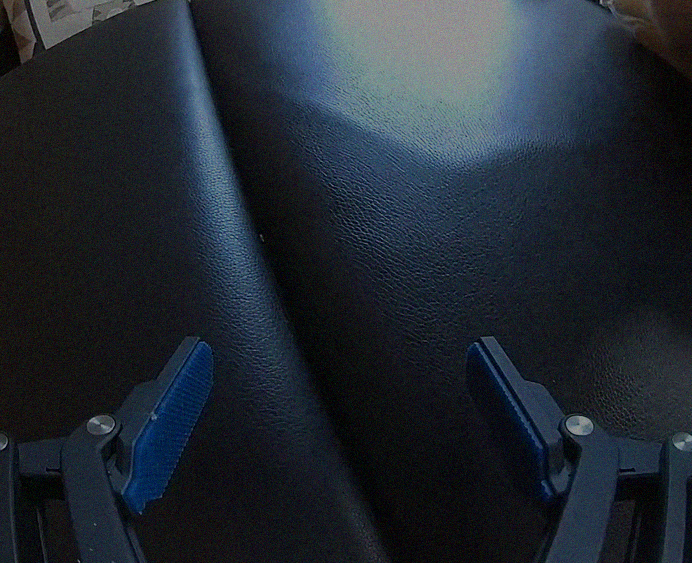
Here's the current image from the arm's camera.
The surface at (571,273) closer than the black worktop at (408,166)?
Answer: yes
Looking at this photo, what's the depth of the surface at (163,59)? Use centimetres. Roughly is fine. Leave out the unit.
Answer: 26
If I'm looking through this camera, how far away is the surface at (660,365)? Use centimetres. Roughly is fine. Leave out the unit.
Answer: 14
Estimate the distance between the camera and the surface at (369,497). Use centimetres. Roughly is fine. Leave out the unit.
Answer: 13
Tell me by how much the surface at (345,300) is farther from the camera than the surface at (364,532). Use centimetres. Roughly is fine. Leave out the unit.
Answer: 4
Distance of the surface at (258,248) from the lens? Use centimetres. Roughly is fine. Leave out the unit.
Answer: 18
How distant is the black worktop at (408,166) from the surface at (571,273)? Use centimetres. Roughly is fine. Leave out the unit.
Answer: 10
